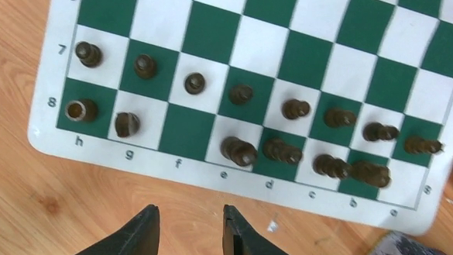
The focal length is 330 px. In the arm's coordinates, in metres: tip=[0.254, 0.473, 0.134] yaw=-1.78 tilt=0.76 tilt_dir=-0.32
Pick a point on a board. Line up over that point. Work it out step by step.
Board: pixel (374, 51)
Going straight down, the gripper lands at: (181, 179)
Gap right in the picture ≈ 0.149 m
Gap up in the picture ≈ 0.099 m
Picture right, in the arm's axes = (cos(yaw), sin(yaw)) = (cos(-1.78), sin(-1.78)) = (-0.208, -0.978)
Picture up, in the arm's axes = (-sin(yaw), cos(yaw)) = (0.978, -0.208)
Move = gap right × picture right + gap up × picture up = 0.149 × (-0.208, -0.978) + 0.099 × (0.978, -0.208) = (0.066, -0.166) m
New position = tip + move = (0.254, 0.473) + (0.066, -0.166) = (0.320, 0.307) m
Length of the move = √(0.066² + (-0.166)²) = 0.179 m
Lined up already (within 0.02 m)? 0.179 ≥ 0.02, so no
